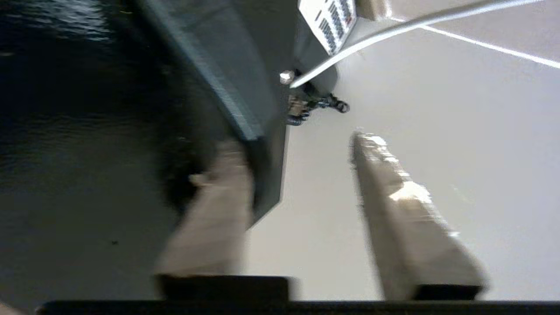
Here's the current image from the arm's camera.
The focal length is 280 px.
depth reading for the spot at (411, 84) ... 16 inches
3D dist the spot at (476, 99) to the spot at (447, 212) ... 6 inches
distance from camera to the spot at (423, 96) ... 15 inches
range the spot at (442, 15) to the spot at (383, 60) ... 4 inches
